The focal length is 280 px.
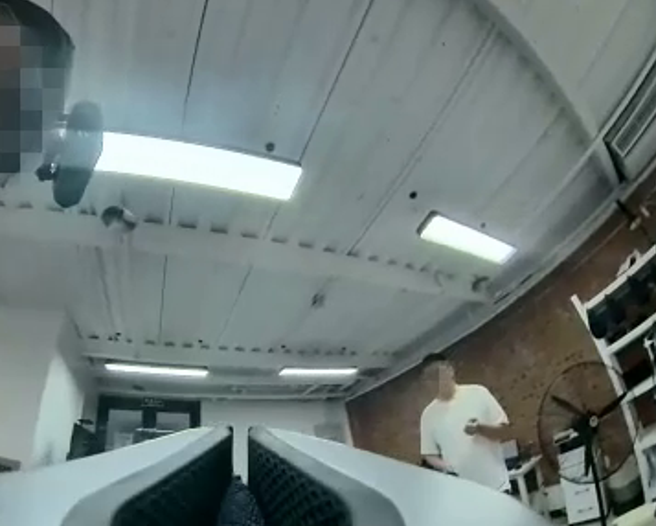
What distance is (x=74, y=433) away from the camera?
143.1 cm

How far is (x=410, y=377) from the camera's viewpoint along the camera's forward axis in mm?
4633

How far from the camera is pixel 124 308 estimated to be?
2.314 m

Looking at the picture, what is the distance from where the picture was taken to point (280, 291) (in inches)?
110.39

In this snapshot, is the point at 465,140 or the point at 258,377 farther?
the point at 258,377

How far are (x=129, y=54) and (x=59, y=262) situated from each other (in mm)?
1789

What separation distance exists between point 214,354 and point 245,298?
132.9cm

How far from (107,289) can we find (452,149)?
10.254 feet

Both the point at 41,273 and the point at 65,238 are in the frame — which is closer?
the point at 65,238

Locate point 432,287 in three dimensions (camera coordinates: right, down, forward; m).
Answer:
(1.138, 0.250, 3.102)

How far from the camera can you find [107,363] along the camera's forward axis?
229.1cm

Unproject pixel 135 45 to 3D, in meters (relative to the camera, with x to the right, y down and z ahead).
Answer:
(-0.815, -1.091, 0.960)

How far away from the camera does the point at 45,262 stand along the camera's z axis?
61.98 inches

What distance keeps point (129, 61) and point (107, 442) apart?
530.5cm

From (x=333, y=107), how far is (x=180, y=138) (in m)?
0.913

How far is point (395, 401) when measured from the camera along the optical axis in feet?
15.564

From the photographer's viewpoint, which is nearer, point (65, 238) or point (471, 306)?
point (65, 238)

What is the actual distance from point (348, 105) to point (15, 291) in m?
3.332

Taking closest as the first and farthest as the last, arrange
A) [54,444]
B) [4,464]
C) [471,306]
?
[4,464] → [54,444] → [471,306]

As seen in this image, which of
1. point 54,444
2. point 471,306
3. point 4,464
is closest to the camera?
point 4,464

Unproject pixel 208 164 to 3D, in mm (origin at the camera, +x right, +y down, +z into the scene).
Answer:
(-510, -457, 1153)

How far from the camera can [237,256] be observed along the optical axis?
6.519 ft

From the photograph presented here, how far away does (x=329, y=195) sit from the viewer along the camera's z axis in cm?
205.2
